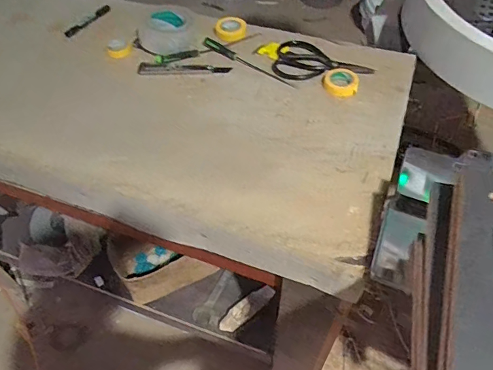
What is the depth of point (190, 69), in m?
0.838
